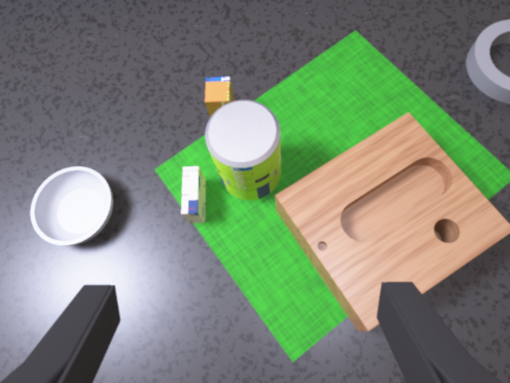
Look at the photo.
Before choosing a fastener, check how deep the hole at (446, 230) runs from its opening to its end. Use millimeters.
46
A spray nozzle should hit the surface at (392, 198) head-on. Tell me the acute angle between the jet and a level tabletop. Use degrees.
90
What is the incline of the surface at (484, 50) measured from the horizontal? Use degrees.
0
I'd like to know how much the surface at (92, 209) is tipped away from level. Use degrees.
0
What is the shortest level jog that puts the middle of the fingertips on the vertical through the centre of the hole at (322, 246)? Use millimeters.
84
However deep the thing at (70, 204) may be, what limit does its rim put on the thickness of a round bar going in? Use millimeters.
87
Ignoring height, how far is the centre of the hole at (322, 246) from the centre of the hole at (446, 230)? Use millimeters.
123
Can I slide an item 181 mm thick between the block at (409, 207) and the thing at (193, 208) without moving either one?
No.
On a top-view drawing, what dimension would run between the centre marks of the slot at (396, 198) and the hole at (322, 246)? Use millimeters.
92
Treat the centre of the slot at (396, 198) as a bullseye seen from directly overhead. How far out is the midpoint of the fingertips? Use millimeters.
173
